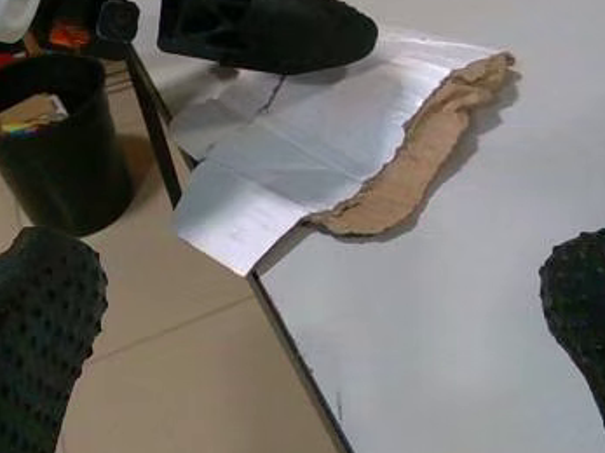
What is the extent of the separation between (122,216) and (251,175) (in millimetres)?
947

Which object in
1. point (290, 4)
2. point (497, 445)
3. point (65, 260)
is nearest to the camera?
point (65, 260)

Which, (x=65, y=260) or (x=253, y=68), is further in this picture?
(x=253, y=68)

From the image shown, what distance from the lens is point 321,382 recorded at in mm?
176

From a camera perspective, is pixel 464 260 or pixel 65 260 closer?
pixel 65 260

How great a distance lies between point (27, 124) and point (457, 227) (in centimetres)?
99.8

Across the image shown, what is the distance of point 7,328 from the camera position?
73 mm

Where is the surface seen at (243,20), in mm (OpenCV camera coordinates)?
(-18, -63, 212)

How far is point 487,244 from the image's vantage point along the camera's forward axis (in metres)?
0.194

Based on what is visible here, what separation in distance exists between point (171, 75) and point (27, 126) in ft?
2.906

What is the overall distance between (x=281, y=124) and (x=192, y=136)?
0.100 feet

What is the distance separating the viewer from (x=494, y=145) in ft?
0.723

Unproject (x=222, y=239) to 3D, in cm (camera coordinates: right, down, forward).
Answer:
(-2.4, 0.4, 21.0)

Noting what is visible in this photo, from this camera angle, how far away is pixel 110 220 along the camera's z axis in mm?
1119

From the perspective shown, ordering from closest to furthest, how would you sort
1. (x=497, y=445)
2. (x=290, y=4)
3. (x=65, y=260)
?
(x=65, y=260) < (x=497, y=445) < (x=290, y=4)

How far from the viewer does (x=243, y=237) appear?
208 mm

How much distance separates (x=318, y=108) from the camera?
234 millimetres

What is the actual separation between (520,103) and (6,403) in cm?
19.9

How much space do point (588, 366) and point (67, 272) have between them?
0.068 metres

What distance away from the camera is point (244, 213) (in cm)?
21.3

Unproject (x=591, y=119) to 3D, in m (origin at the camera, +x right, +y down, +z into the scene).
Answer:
(0.090, -0.034, 0.220)

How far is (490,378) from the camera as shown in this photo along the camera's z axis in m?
0.168

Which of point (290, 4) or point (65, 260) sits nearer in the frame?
point (65, 260)
